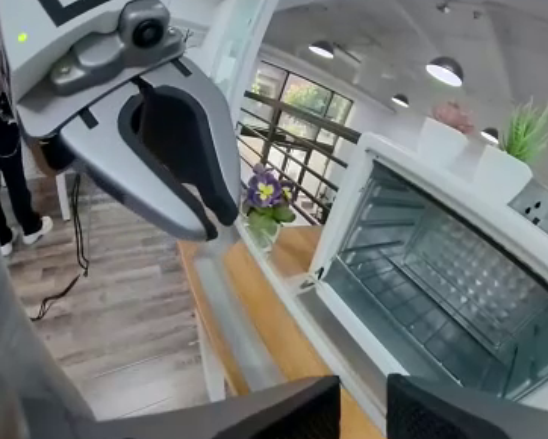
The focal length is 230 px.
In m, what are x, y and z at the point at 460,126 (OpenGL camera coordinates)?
(0.203, 0.123, -0.205)

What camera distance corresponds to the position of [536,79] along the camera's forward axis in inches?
72.63

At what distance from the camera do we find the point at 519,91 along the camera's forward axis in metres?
2.304

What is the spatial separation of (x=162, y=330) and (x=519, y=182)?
1.328 meters

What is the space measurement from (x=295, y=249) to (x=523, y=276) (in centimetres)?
46.2

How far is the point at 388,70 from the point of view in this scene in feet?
13.923

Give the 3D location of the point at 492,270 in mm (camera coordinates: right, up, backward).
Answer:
(394, -80, -284)

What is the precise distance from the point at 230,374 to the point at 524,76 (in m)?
4.906

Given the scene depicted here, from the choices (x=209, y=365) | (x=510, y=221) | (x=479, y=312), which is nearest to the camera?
(x=510, y=221)

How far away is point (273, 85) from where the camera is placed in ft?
17.392

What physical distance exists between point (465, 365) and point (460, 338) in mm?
64

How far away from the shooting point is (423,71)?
12.124 feet

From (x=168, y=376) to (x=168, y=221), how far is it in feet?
3.504

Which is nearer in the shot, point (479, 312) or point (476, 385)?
point (476, 385)

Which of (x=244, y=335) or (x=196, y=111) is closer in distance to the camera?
(x=196, y=111)

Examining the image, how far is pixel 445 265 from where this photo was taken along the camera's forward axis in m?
0.368

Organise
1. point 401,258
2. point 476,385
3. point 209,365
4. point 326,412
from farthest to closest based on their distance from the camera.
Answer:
point 209,365, point 401,258, point 476,385, point 326,412

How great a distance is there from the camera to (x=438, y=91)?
3805 mm

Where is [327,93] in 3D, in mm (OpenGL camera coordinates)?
(1143, 3238, -5576)

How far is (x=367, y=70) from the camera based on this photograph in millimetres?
4507

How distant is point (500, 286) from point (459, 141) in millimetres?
301

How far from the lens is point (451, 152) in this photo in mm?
219
